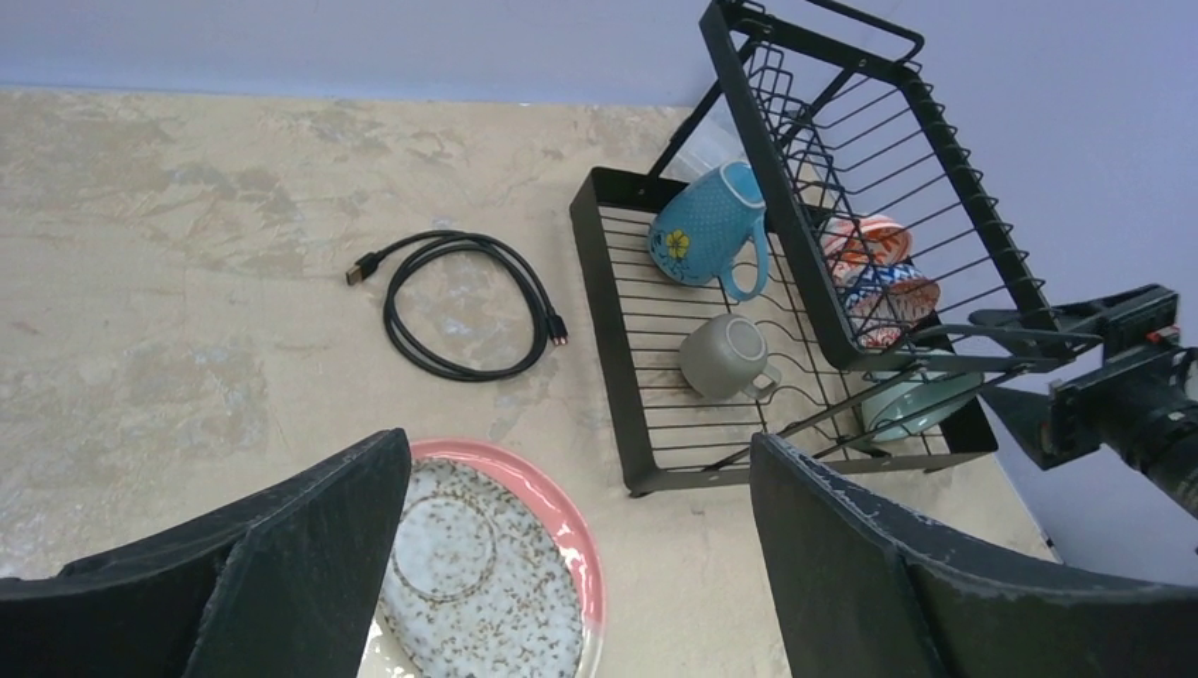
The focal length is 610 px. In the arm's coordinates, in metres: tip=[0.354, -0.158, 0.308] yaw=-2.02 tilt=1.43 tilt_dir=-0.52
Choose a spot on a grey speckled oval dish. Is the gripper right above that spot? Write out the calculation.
Grey speckled oval dish: pixel (481, 599)
Spot straight below the gripper: (397, 614)
Gap right in the picture ≈ 0.049 m
Gap up in the picture ≈ 0.013 m
Picture right, in the arm's axes = (cos(yaw), sin(yaw)) = (cos(-2.02), sin(-2.02)) = (-0.434, -0.901)
Picture up, in the arm's axes = (-sin(yaw), cos(yaw)) = (0.901, -0.434)
Move = gap right × picture right + gap up × picture up = 0.049 × (-0.434, -0.901) + 0.013 × (0.901, -0.434) = (-0.010, -0.050) m
Goal = tip + move = (0.354, -0.158) + (-0.010, -0.050) = (0.344, -0.208) m
Distance to move = √((-0.010)² + (-0.050)²) = 0.051 m
Lined up (within 0.02 m)? 0.051 ≥ 0.02, so no
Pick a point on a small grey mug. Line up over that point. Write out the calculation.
Small grey mug: pixel (721, 352)
Spot straight below the gripper: (397, 614)
Gap right in the picture ≈ 0.213 m
Gap up in the picture ≈ 0.205 m
Picture right, in the arm's axes = (cos(yaw), sin(yaw)) = (cos(-2.02), sin(-2.02)) = (-0.434, -0.901)
Picture up, in the arm's axes = (-sin(yaw), cos(yaw)) = (0.901, -0.434)
Move = gap right × picture right + gap up × picture up = 0.213 × (-0.434, -0.901) + 0.205 × (0.901, -0.434) = (0.092, -0.281) m
Goal = tip + move = (0.354, -0.158) + (0.092, -0.281) = (0.446, -0.439) m
Distance to move = √(0.092² + (-0.281)²) = 0.296 m
Already lined up (within 0.02 m)? 0.296 ≥ 0.02, so no
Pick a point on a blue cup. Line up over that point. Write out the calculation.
Blue cup: pixel (712, 218)
Spot straight below the gripper: (397, 614)
Gap right in the picture ≈ 0.193 m
Gap up in the picture ≈ 0.315 m
Picture right, in the arm's axes = (cos(yaw), sin(yaw)) = (cos(-2.02), sin(-2.02)) = (-0.434, -0.901)
Picture up, in the arm's axes = (-sin(yaw), cos(yaw)) = (0.901, -0.434)
Move = gap right × picture right + gap up × picture up = 0.193 × (-0.434, -0.901) + 0.315 × (0.901, -0.434) = (0.200, -0.311) m
Goal = tip + move = (0.354, -0.158) + (0.200, -0.311) = (0.554, -0.469) m
Distance to move = √(0.200² + (-0.311)²) = 0.370 m
Already lined up (within 0.02 m)? 0.370 ≥ 0.02, so no
